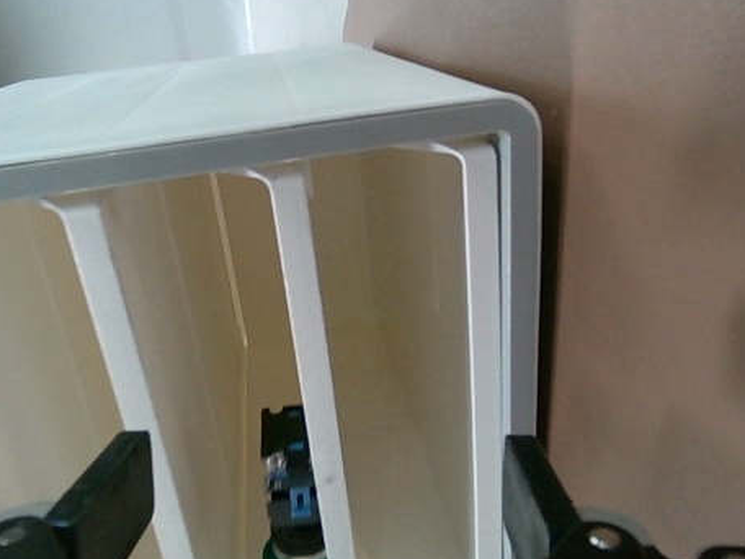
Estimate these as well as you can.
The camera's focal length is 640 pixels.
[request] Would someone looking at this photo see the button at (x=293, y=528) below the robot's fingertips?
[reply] Yes.
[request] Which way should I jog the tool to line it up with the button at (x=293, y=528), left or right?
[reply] Left.
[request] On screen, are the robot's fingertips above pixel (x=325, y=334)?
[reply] No.
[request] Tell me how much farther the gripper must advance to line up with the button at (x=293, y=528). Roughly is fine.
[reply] 0.10 metres.
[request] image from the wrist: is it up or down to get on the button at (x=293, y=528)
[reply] Down.
